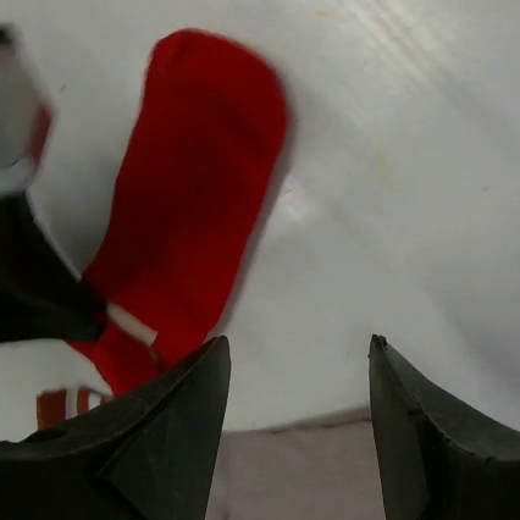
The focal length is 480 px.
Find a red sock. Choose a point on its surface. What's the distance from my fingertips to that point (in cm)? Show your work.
Where the fingertips would meet: at (297, 350), depth ≈ 14.9 cm
Red sock: at (205, 143), depth ≈ 23.3 cm
Ahead = object depth − fingertip depth = 23.3 − 14.9 = 8.4 cm
Right of the fingertips ≈ -4.8 cm
Down from the fingertips ≈ -9.0 cm
Total distance = √(ahead² + right² + down²) = √(8.4² + (-4.8)² + (-9.0)²) = 13.2 cm
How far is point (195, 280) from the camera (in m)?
0.256
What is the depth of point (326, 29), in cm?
20.9
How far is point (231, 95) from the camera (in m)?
0.224
